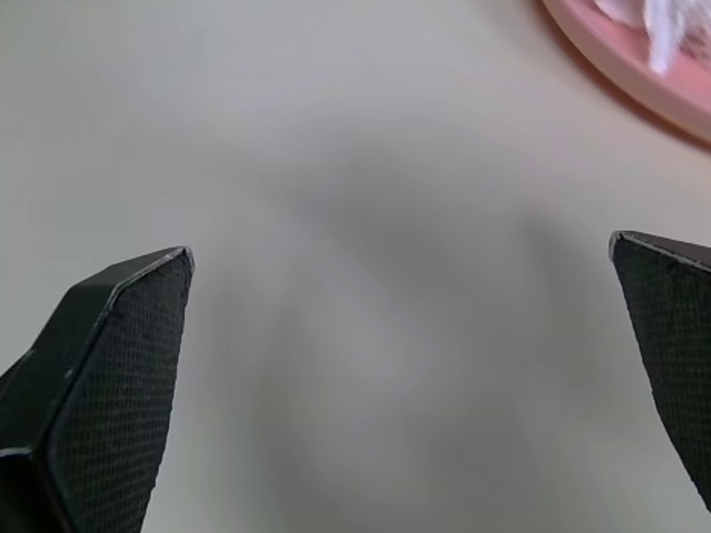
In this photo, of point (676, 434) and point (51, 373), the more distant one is point (676, 434).
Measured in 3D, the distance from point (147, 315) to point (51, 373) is twenty-one millimetres.
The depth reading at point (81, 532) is sixty-two millimetres.
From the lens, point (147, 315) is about eighty-two millimetres away.
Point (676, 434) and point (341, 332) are ninety-two millimetres apart.
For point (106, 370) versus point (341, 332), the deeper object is point (341, 332).
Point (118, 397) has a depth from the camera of seventy millimetres.
